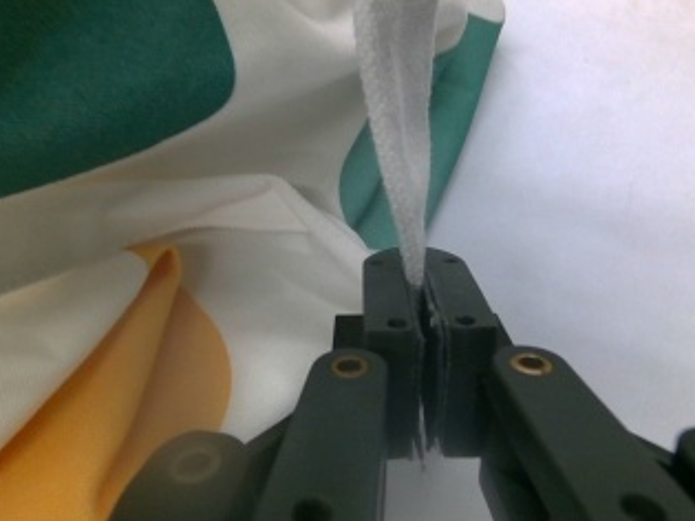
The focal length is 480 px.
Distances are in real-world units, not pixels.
Report the point-to-point distance between the point at (x=530, y=102) and the point at (x=95, y=334). -> 8 inches.
Report the point-to-point distance between the point at (x=133, y=497) and the point at (x=654, y=374). -> 6 inches.
Report the point-to-point distance between the point at (x=87, y=310) and the point at (x=607, y=168). -> 8 inches.
